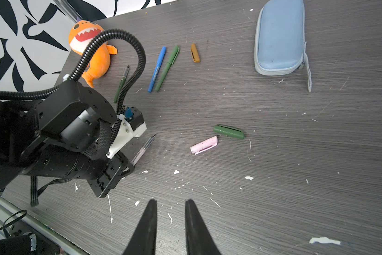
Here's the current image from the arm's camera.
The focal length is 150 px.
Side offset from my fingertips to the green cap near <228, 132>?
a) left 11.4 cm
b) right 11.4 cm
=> b
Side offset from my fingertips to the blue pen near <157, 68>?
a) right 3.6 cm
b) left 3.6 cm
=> b
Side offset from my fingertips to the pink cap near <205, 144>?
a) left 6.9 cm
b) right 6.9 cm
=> b
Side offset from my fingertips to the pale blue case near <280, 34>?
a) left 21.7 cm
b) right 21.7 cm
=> b
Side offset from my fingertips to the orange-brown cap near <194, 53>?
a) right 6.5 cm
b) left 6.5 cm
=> a
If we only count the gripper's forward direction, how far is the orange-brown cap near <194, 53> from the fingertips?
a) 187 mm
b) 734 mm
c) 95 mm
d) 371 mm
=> d
